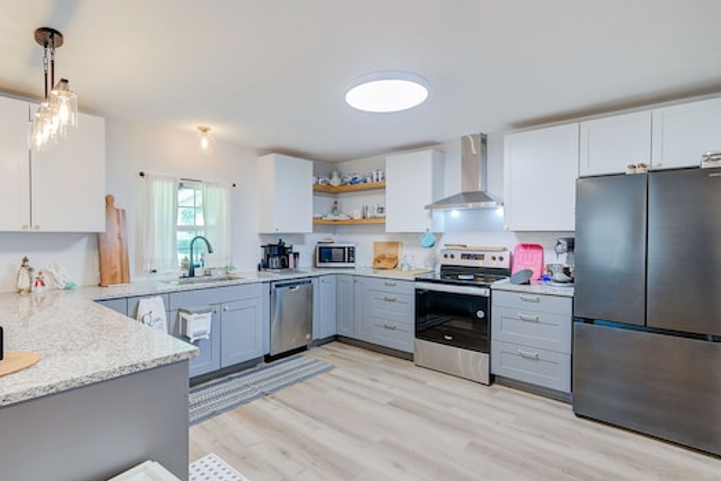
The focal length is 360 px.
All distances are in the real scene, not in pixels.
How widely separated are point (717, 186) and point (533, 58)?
135cm

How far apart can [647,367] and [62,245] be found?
14.5 ft

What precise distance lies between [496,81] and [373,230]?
2624mm

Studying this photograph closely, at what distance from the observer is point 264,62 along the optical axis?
2139mm

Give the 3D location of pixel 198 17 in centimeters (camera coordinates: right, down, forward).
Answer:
(-79, -108, 168)

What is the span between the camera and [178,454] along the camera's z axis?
130 centimetres

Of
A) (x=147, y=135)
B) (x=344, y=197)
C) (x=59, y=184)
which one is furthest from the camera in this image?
(x=344, y=197)

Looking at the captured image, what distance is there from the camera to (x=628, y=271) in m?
2.57

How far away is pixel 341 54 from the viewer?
206 cm

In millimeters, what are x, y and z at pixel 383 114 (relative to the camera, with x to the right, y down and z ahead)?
(185, -1109, 3154)

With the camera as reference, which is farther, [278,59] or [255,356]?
[255,356]

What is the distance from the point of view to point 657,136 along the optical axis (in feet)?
9.04

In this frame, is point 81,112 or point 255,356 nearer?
point 81,112

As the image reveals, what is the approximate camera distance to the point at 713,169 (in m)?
2.29

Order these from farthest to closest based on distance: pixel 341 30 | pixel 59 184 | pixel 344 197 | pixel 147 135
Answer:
pixel 344 197 → pixel 147 135 → pixel 59 184 → pixel 341 30

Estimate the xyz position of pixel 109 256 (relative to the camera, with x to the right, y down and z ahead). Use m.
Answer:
(-2.17, 0.13, 2.99)

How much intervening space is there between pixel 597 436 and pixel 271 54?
321 cm

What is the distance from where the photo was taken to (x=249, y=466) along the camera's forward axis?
2.08 metres

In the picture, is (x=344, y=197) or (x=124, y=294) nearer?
(x=124, y=294)

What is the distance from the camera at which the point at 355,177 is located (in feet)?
16.0

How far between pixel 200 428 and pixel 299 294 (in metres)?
1.68

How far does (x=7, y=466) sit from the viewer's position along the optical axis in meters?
0.95

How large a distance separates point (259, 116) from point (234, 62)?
989 millimetres
